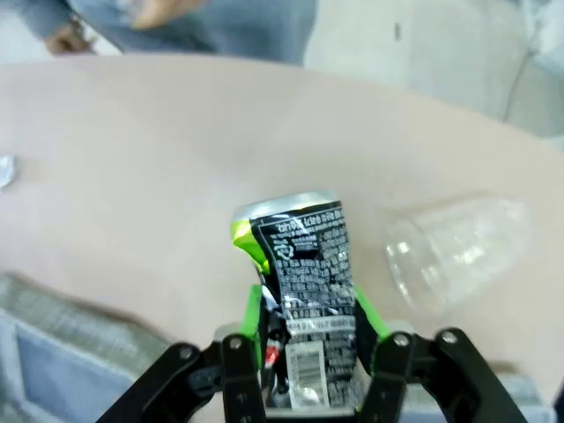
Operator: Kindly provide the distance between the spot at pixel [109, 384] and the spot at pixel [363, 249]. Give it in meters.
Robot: ~0.301 m
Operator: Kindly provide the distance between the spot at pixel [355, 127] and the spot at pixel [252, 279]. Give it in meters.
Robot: ~0.155 m
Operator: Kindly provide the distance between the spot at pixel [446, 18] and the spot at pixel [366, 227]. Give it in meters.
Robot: ~1.369 m
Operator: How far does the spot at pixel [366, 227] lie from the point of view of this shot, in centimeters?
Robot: ~26.1 cm
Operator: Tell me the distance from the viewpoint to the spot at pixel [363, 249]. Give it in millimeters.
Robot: ~262 mm
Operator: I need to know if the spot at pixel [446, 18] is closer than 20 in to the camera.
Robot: no
